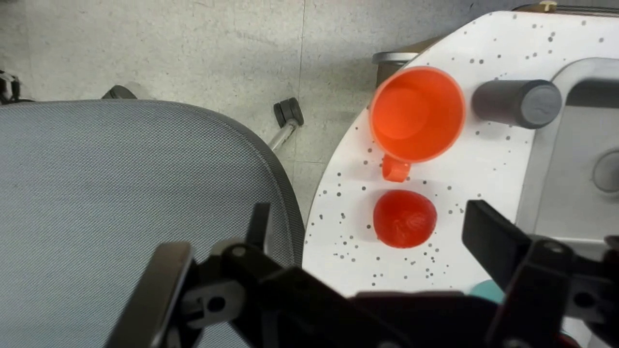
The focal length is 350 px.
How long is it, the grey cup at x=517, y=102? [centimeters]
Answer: 6
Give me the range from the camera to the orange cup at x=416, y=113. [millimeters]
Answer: 253
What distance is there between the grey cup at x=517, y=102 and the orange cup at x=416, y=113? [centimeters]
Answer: 7
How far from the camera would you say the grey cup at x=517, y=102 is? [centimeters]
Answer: 20
